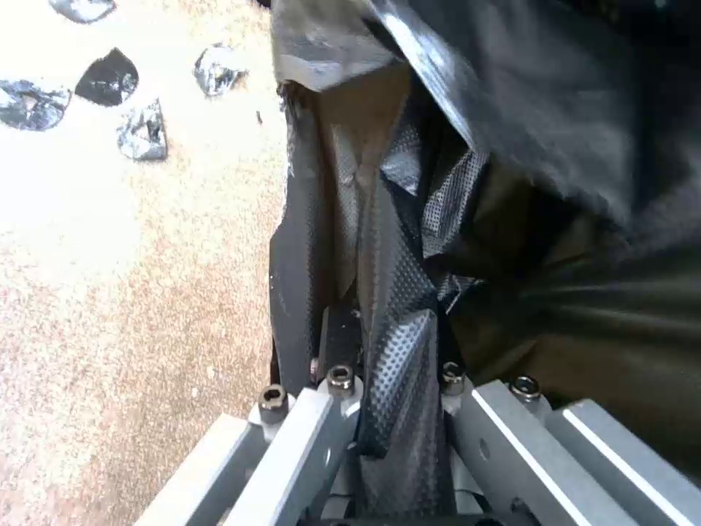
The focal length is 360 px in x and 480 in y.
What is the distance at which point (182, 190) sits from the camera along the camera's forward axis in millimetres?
374

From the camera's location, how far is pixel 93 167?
0.359m

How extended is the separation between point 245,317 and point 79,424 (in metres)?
0.151

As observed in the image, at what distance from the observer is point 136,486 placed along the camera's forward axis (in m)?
0.293

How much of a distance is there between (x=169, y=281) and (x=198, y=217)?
0.058 m

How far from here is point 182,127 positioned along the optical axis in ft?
1.293

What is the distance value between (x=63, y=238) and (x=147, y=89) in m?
0.149

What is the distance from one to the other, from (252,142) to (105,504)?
29.4cm

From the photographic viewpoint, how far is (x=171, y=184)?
373mm

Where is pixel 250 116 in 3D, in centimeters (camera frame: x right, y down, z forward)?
(-11.7, -13.2, 41.9)

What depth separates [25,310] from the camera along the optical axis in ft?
1.020

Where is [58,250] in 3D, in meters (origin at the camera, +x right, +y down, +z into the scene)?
(-0.274, -0.010, 0.331)

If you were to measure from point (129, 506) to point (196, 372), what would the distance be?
0.093 m

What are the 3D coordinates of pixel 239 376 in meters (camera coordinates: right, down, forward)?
(-0.104, 0.079, 0.335)

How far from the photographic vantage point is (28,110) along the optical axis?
35.8cm

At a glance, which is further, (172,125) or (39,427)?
(172,125)

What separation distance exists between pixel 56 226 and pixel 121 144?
3.42 inches

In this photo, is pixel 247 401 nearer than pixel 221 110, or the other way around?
pixel 247 401

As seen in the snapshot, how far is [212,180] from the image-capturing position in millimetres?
385

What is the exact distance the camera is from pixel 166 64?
408 mm
